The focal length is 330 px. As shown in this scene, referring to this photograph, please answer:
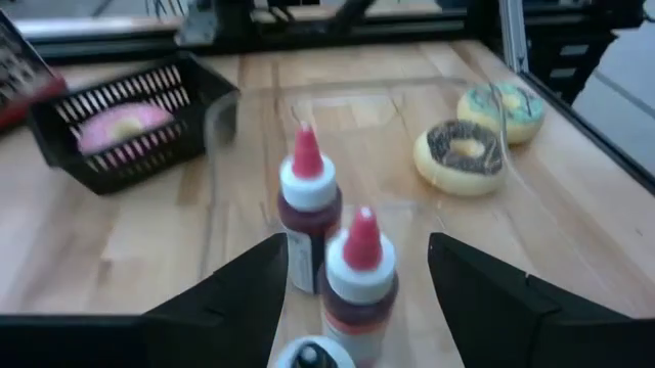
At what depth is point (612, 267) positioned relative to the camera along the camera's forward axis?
236 millimetres

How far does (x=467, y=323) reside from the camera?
0.271ft

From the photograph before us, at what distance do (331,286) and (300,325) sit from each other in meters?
0.092

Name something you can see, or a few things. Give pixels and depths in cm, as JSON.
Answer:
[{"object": "red bottles", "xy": [306, 214], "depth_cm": 16.3}]

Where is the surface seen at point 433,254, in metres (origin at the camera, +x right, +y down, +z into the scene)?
(0.032, 0.021, 0.103)

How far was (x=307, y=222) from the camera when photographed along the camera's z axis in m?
0.165

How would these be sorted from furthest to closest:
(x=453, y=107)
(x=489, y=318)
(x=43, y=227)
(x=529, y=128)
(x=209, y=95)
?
(x=453, y=107), (x=209, y=95), (x=529, y=128), (x=43, y=227), (x=489, y=318)

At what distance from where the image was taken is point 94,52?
17.36 inches

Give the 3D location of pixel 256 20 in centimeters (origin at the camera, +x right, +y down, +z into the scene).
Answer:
(-10.6, -23.8, 47.1)

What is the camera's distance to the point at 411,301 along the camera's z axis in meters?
0.219

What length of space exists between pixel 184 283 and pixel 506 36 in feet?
1.609

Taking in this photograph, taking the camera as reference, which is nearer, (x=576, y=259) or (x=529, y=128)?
(x=576, y=259)

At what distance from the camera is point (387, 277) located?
12.4 cm

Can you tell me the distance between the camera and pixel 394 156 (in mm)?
320

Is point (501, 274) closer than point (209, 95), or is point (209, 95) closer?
point (501, 274)

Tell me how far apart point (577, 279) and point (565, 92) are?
50.5 cm

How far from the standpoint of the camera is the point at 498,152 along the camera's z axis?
0.918 feet

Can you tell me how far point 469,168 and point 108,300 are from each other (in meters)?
0.280
